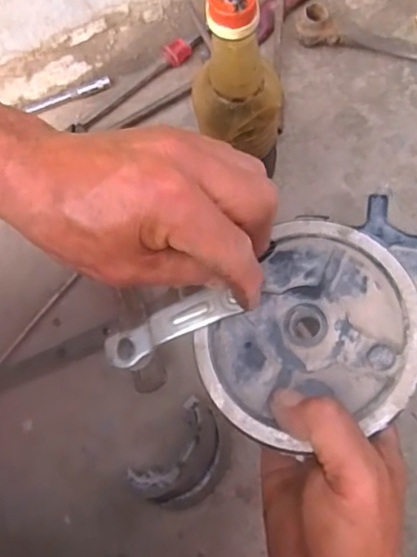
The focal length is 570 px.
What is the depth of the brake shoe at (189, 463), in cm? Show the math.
Edge pixels: (216, 415), (143, 499)
True size across the view ≈ 9.9 cm
Size in pixels = √((216 − 143)² + (499 − 415)²) = 111 px
Depth = focal length × true size / size in pixels = 570 × 9.9 / 111 = 50.8 cm
